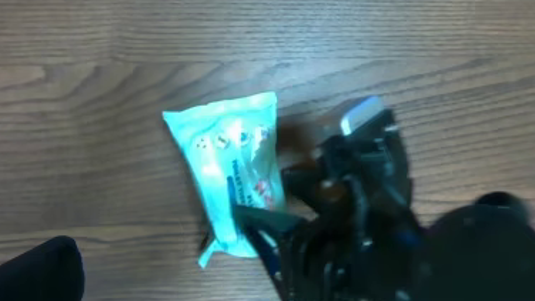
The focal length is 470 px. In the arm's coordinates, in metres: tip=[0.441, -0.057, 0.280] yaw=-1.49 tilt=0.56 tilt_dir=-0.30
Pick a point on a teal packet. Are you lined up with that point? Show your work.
Teal packet: at (224, 131)
Going straight down, the gripper lands at: (237, 163)
Gap right in the image: about -0.009 m
Gap up in the image: about 0.024 m
Image right, in the arm's axes = (cos(yaw), sin(yaw)) = (cos(-1.49), sin(-1.49)) = (0.081, -0.997)
Image up, in the arm's axes = (-sin(yaw), cos(yaw)) = (0.997, 0.081)
Move = gap right * image right + gap up * image up = -0.009 * (0.081, -0.997) + 0.024 * (0.997, 0.081) = (0.023, 0.011) m
Target = tip + move = (0.441, -0.057) + (0.023, 0.011) = (0.464, -0.046) m
Distance to move = sqrt(0.023^2 + 0.011^2) = 0.025 m
Lined up (within 0.02 m)? 0.025 >= 0.02, so no
